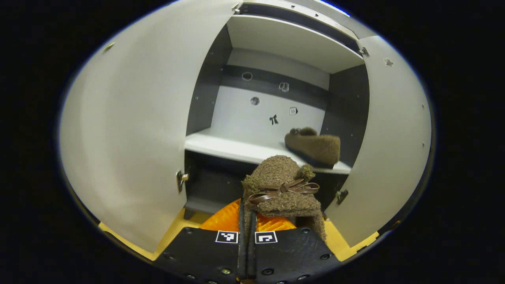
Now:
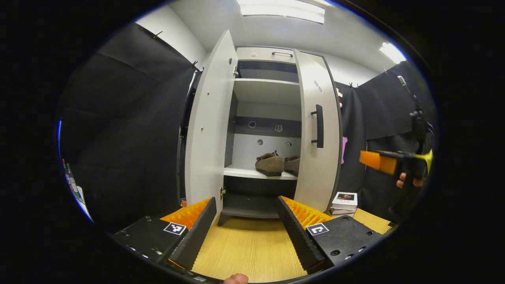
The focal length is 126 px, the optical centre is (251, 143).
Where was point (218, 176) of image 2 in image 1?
[172, 151]
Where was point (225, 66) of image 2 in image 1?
out of view
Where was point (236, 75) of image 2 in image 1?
[236, 12]
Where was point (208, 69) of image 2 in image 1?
out of view
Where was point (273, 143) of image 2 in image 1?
[273, 105]
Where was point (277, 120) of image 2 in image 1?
[284, 76]
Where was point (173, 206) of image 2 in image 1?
hidden
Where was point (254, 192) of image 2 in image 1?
[237, 170]
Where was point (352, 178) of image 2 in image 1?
hidden
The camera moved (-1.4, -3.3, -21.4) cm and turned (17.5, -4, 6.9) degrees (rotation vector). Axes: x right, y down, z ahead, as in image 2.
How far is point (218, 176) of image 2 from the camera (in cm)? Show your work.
Same point in image 1: (172, 151)
Lens distortion: too large to triangulate
Depth by eye ~ 41.2 cm
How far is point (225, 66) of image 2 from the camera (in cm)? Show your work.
Same point in image 1: out of view, so can't triangulate
Depth by eye ~ 35.1 cm
